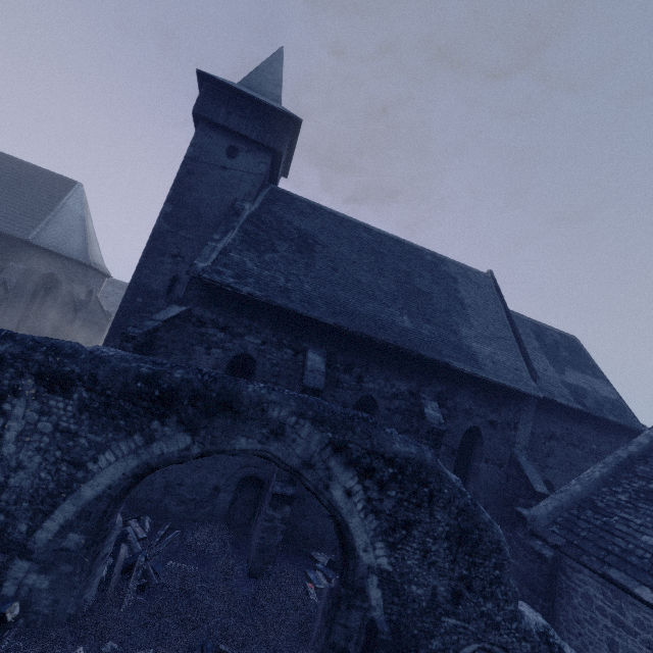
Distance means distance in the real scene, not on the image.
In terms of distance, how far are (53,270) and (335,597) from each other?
1999cm

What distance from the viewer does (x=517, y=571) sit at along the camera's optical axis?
32.7 feet

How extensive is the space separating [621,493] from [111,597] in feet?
44.8

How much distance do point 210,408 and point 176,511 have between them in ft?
18.4

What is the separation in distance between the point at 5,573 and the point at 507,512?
13490 mm

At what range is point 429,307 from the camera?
13.6 m

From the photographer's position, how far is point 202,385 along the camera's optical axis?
20.0ft

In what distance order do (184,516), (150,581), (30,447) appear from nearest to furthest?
(30,447), (150,581), (184,516)

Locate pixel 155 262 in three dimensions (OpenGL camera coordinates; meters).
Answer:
(-6.38, 2.38, -12.20)

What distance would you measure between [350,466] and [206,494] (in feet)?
18.8

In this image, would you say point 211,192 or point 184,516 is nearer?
point 184,516

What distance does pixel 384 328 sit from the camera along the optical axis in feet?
38.3

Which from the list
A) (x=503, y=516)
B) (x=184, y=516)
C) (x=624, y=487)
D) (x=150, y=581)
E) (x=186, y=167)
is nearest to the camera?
(x=150, y=581)

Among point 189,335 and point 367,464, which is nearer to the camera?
point 367,464

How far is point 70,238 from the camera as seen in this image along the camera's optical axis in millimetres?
18172

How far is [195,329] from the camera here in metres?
10.0

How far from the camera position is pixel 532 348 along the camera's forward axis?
50.8ft

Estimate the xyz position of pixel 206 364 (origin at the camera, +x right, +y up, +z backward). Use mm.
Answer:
(-3669, -1171, -9992)

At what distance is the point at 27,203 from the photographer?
17.5m

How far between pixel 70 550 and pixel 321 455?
443cm

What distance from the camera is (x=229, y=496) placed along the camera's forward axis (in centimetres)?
979

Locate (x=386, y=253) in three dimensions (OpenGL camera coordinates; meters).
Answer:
(2.78, 3.40, -15.20)

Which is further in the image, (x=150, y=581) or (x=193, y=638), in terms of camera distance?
(x=150, y=581)
